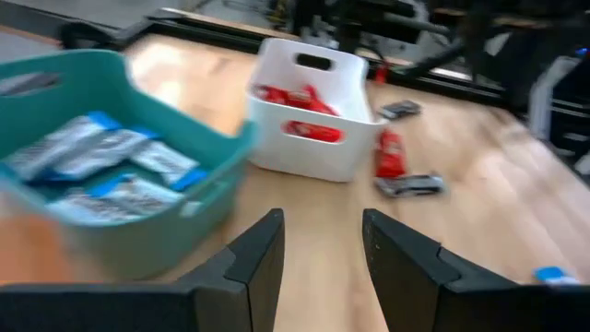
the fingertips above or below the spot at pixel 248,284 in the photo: above
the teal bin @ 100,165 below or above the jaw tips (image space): above
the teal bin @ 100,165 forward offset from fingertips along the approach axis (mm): 140
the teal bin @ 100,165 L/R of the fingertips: left
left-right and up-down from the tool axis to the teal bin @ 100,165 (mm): 177 to the left, then 28 down
